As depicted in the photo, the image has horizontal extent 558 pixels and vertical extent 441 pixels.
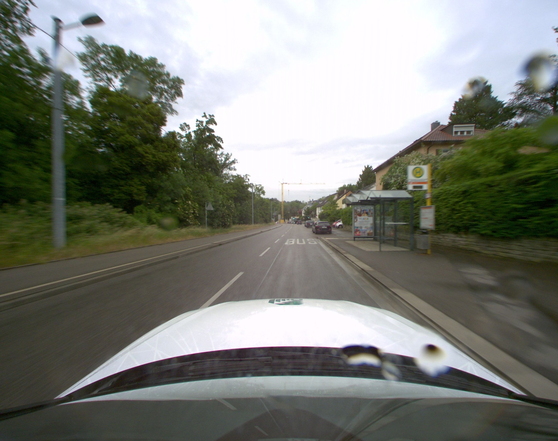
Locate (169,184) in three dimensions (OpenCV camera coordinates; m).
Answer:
(-9.44, -2.83, 17.32)

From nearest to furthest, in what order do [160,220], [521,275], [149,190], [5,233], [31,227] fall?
1. [521,275]
2. [5,233]
3. [31,227]
4. [160,220]
5. [149,190]

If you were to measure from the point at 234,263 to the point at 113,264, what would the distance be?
3693 millimetres

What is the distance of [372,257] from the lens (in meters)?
7.42

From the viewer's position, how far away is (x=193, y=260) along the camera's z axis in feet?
26.2

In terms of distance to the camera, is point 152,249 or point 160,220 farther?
point 160,220

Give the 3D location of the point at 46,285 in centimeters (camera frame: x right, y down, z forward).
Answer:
(-490, 136, 433)

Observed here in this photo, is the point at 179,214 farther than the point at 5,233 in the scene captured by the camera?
Yes

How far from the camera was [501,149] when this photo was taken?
7.93 m

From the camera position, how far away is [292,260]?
809 cm

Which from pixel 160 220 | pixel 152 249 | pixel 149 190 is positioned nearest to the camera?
pixel 152 249

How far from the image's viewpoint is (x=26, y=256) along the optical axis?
21.4 feet

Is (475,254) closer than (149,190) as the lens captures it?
Yes

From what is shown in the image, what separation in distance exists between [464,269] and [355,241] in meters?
7.85

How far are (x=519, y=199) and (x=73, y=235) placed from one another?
16.3 metres

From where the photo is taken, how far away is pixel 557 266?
556cm

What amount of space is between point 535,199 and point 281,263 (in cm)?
754

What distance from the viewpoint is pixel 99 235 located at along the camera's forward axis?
958 cm

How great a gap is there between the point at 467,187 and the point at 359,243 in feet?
18.3

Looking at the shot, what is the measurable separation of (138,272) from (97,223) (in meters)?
6.47

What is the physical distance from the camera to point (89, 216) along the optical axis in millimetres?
10433

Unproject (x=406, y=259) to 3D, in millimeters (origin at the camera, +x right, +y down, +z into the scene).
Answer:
(4071, 1313, 6899)

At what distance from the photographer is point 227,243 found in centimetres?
1493
